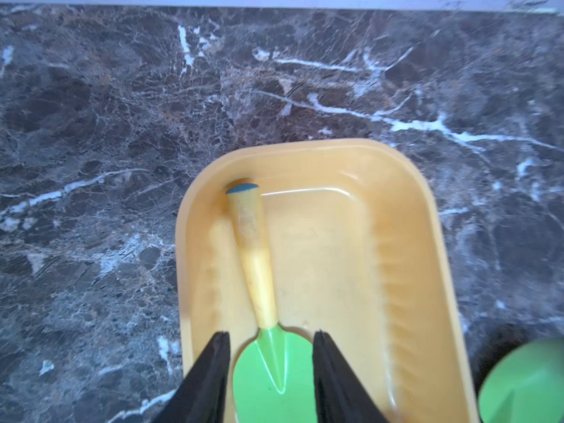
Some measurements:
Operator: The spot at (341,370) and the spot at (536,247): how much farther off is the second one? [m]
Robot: Around 0.173 meters.
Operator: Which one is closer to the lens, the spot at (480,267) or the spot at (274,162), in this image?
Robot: The spot at (274,162).
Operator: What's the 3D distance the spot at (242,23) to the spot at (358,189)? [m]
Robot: Around 0.188 meters.
